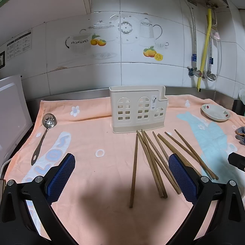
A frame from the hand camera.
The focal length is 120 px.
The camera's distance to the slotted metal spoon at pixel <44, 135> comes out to 36.9 cm.
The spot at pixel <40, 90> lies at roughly 42.4 cm from the camera.
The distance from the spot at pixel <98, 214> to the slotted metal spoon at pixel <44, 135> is 35.1 cm.
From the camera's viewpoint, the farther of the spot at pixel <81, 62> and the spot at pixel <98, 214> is the spot at pixel <81, 62>.
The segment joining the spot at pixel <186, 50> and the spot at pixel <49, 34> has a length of 65.9 cm.
